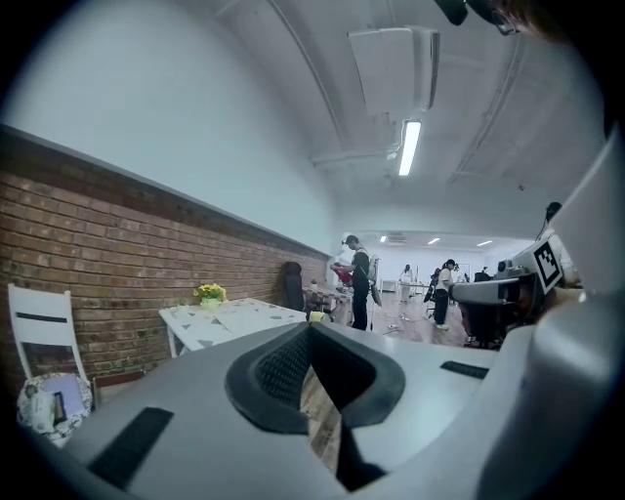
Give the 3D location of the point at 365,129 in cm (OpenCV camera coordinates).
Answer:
(88.3, -187.1, 180.6)

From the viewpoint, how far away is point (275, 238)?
65.23 inches

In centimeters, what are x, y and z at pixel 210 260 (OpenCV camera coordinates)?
(-70.0, 7.1, 93.7)

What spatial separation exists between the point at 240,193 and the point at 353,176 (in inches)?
103.77

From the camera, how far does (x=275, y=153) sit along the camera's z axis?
52.14 inches

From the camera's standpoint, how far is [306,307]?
1.888 m

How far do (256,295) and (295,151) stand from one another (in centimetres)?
176.4

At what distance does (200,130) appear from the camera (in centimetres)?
61.5

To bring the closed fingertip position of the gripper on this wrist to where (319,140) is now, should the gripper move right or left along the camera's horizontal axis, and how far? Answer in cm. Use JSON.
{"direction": "right", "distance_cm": 17.4}

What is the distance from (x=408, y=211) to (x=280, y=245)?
2960 millimetres

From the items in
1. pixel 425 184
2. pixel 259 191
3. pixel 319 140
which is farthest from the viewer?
pixel 425 184

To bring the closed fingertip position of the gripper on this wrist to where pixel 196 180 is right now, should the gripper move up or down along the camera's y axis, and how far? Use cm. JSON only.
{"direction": "up", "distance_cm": 45.8}

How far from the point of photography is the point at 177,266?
2.349 ft

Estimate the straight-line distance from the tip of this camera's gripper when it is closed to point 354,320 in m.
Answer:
2.501

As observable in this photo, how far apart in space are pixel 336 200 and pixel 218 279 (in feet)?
10.654

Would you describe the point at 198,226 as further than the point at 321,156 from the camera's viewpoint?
No

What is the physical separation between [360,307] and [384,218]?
82.89 inches

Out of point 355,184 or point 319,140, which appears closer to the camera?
point 319,140

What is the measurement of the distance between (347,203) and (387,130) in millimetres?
1887

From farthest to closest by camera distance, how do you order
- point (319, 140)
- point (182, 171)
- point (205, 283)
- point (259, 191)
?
point (319, 140)
point (259, 191)
point (205, 283)
point (182, 171)

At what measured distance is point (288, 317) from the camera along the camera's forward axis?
3.041 feet

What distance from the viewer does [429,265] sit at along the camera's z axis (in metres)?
3.827

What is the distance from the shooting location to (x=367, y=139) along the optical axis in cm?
198.4

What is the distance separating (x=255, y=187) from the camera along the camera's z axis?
44.50 inches

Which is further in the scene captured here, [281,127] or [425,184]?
[425,184]

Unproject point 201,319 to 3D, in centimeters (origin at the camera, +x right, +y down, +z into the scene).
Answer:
(-58.0, 37.9, 65.2)

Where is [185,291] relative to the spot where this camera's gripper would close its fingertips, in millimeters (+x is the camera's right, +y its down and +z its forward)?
(-795, 210, 648)
